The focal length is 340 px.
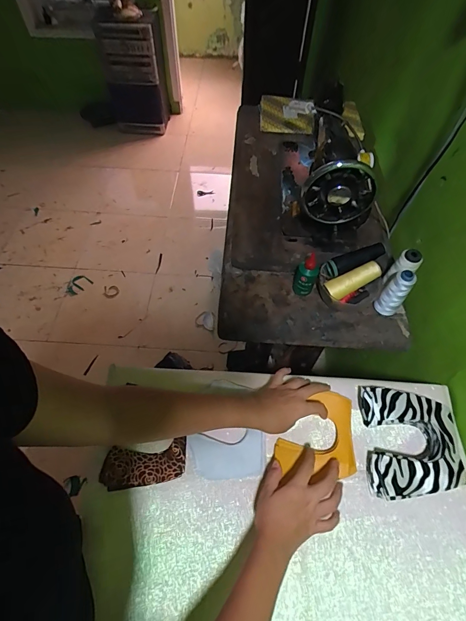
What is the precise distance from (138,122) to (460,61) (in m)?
2.283

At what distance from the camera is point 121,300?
5.370 feet

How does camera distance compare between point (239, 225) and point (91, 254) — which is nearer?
point (239, 225)

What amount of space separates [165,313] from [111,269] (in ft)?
1.300

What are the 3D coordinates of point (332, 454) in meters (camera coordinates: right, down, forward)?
(0.157, 0.227, 0.535)

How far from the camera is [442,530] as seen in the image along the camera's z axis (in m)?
0.500

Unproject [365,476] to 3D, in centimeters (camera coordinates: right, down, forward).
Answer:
(21.0, 26.4, 53.9)

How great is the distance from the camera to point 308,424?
580mm

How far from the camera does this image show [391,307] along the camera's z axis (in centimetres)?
68.5

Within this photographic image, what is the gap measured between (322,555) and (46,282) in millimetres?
1689

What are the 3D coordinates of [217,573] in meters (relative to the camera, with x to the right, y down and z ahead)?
(-0.022, 0.367, 0.471)

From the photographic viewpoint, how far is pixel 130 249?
1788 mm

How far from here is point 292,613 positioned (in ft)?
1.478

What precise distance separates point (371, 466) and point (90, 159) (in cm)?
236.5

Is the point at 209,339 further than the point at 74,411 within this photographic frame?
Yes

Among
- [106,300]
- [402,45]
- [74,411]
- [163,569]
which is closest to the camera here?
[74,411]

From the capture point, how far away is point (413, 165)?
84.7cm

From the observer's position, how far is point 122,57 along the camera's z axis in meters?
2.064

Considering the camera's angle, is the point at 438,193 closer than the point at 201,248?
Yes

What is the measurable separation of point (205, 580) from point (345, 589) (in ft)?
0.630

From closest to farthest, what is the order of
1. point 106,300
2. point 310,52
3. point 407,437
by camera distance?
1. point 407,437
2. point 106,300
3. point 310,52

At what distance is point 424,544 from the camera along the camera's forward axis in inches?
19.41

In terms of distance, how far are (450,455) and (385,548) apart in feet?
0.548
